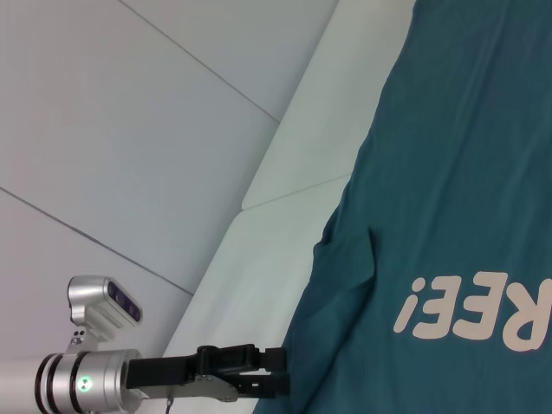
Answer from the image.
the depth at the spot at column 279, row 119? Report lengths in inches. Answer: 41.5 in
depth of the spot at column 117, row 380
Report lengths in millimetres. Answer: 447 mm
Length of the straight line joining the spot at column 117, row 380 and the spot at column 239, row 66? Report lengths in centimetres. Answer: 70.5 cm
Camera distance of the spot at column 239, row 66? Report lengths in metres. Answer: 1.012 m
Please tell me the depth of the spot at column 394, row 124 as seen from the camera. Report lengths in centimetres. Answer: 64.3 cm
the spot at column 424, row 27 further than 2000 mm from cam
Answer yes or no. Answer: no
